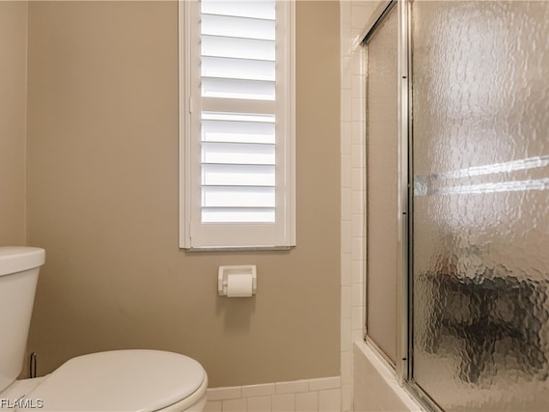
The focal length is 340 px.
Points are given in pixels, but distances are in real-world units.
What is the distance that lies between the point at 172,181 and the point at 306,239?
23.1 inches

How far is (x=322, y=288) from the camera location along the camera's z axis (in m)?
1.45

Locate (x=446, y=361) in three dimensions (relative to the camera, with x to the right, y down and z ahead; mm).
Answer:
(461, 417, 908)

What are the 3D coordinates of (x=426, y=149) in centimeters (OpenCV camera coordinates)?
(45, -17, 100)

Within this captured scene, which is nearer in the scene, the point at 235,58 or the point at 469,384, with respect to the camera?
the point at 469,384

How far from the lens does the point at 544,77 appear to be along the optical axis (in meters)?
0.62

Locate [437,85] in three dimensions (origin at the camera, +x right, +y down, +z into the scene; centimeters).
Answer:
(46, -34, 95)

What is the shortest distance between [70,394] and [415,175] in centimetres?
112

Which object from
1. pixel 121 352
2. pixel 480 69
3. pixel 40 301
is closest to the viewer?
pixel 480 69

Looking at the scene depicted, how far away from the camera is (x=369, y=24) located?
1343mm

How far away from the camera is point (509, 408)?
70 cm

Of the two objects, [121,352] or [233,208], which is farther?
[233,208]

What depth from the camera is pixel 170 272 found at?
1361 mm

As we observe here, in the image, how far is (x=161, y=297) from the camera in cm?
136

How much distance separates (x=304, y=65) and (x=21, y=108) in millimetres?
1071

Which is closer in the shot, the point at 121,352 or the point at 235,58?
the point at 121,352

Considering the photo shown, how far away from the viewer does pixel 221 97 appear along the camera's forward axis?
1.37m

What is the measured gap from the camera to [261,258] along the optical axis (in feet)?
4.62

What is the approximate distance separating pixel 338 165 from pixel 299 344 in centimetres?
77

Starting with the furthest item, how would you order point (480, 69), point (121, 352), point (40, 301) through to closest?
point (40, 301)
point (121, 352)
point (480, 69)

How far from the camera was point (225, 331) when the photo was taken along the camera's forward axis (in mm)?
1389

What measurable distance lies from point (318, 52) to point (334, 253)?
0.85 m

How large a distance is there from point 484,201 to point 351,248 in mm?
740
